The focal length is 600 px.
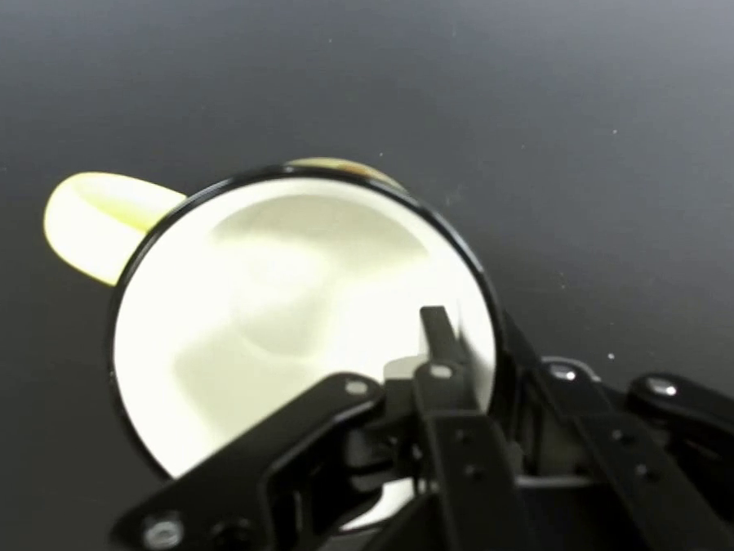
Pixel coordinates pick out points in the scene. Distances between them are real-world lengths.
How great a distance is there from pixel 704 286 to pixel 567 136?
0.080 meters

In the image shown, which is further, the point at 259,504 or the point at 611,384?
the point at 611,384

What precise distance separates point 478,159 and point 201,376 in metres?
0.122

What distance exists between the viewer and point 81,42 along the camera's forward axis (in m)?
0.206

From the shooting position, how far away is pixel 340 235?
172 mm

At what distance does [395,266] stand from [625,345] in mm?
115

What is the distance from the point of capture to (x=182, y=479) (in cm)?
9.3

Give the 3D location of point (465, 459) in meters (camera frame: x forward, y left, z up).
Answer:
(0.091, -0.015, -0.028)

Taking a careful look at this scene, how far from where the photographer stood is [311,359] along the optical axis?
0.186m

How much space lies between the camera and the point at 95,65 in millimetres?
208

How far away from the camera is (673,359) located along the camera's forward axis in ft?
0.776

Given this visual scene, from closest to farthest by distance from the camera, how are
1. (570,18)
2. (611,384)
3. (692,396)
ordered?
1. (692,396)
2. (570,18)
3. (611,384)

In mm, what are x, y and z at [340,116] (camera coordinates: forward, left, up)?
(213, 9, 56)

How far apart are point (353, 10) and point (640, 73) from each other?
0.333 ft

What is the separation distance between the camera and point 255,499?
8.9 cm

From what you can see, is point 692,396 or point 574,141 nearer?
point 692,396

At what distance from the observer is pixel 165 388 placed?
0.513 feet

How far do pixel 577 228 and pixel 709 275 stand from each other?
55 millimetres

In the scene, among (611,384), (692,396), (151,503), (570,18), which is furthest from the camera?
(611,384)

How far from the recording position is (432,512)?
8.8 centimetres

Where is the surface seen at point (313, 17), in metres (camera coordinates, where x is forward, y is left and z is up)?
(0.204, 0.018, 0.088)

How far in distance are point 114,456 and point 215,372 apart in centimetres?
10.9
